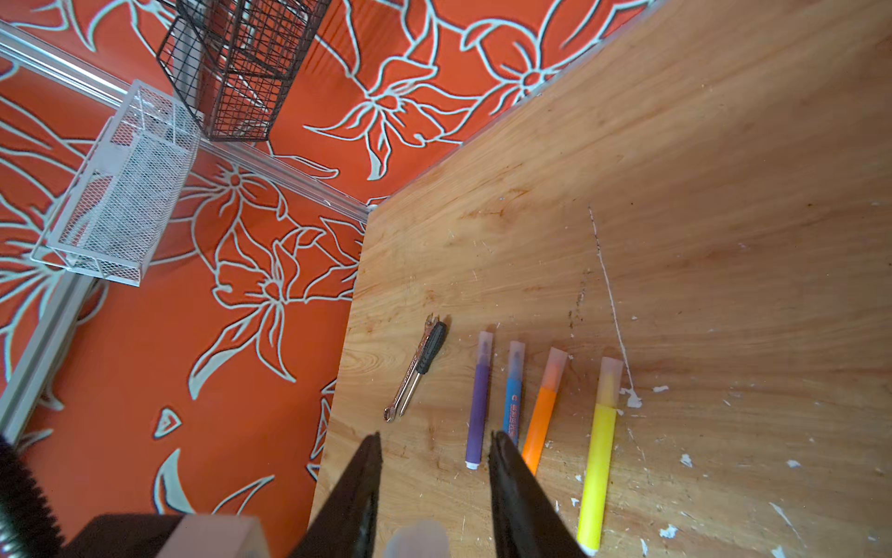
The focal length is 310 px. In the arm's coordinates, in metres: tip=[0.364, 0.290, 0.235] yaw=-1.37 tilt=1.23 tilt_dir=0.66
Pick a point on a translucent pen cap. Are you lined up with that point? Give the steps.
Translucent pen cap: pixel (611, 367)
Where the gripper would land if lowered straight down: (684, 457)
Offset right in the image: about -0.025 m
Offset up in the image: about 0.060 m
Image right, in the arm's axes = (cos(yaw), sin(yaw)) = (cos(-1.37), sin(-1.37)) = (0.199, -0.980)
Image up, in the arm's axes = (-sin(yaw), cos(yaw)) = (0.980, 0.199)
Move = offset right * image right + offset up * image up = -0.025 * (0.199, -0.980) + 0.060 * (0.980, 0.199) = (0.054, 0.036) m
Goal = tip + move = (0.364, 0.290) + (0.054, 0.036) = (0.418, 0.326) m
Length of the move = sqrt(0.054^2 + 0.036^2) = 0.065 m
Lined up (within 0.02 m)? 0.065 >= 0.02, so no
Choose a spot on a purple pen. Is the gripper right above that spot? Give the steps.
Purple pen: pixel (484, 349)
Where the gripper would land if lowered straight down: (684, 457)
Offset right in the image: about -0.156 m
Offset up in the image: about 0.105 m
Image right, in the arm's axes = (cos(yaw), sin(yaw)) = (cos(-1.37), sin(-1.37)) = (0.199, -0.980)
Image up, in the arm's axes = (-sin(yaw), cos(yaw)) = (0.980, 0.199)
Move = offset right * image right + offset up * image up = -0.156 * (0.199, -0.980) + 0.105 * (0.980, 0.199) = (0.072, 0.174) m
Goal = tip + move = (0.364, 0.290) + (0.072, 0.174) = (0.436, 0.464) m
Length of the move = sqrt(0.072^2 + 0.174^2) = 0.188 m
Lined up (within 0.02 m)? 0.188 >= 0.02, so no
